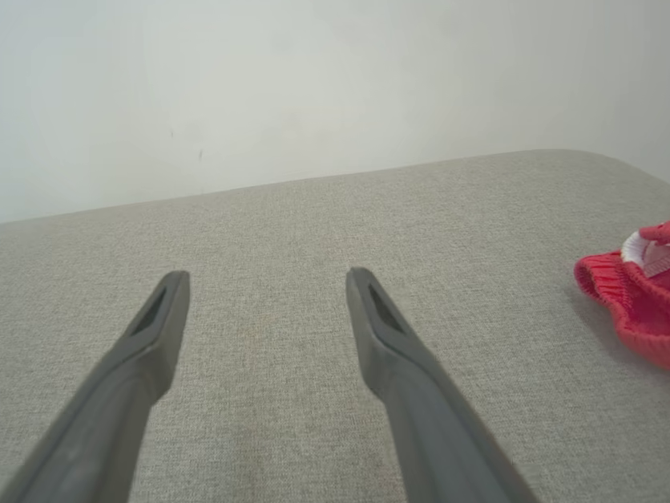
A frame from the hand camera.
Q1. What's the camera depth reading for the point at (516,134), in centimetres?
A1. 61.3 centimeters

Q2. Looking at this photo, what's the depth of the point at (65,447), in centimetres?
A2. 5.6 centimeters

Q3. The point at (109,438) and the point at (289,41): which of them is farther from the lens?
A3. The point at (289,41)

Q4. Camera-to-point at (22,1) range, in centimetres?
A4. 44.9 centimeters

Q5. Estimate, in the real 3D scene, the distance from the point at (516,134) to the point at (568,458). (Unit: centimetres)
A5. 54.3 centimeters

